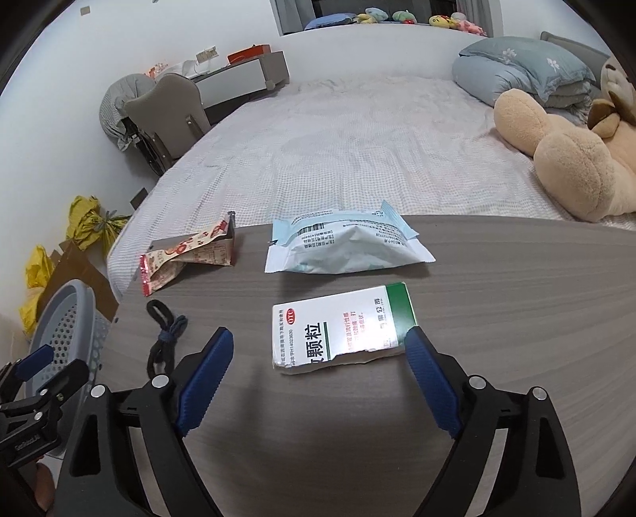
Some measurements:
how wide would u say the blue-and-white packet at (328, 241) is I'd estimate 4.4 cm.
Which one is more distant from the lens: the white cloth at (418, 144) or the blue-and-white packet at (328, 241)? The white cloth.
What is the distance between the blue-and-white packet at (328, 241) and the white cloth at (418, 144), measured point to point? Estimated: 48.2 cm.
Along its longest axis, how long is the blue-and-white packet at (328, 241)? 10.7 cm.
